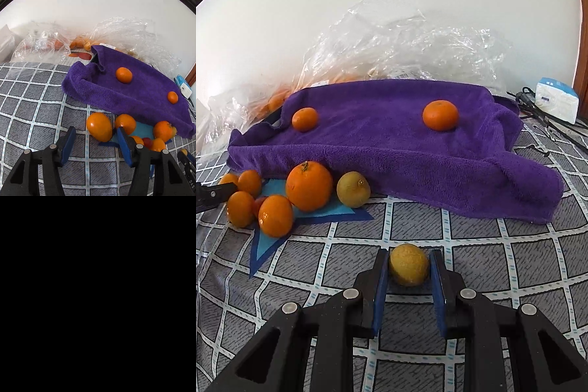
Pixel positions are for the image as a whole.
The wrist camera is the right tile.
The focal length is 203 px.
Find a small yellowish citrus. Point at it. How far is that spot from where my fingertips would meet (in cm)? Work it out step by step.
Where the fingertips would meet: pixel (410, 259), depth: about 12.9 cm
Small yellowish citrus: pixel (408, 264), depth: about 10.6 cm
Forward = object depth - fingertip depth = 10.6 - 12.9 = -2.3 cm
Right of the fingertips: about -0.1 cm
Down from the fingertips: about -0.4 cm
Straight-line distance = sqrt(forward^2 + right^2 + down^2) = sqrt((-2.3)^2 + (-0.1)^2 + (-0.4)^2) = 2.3 cm
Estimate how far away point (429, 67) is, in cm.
30.7
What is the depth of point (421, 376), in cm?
7.8
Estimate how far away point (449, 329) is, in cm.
6.3
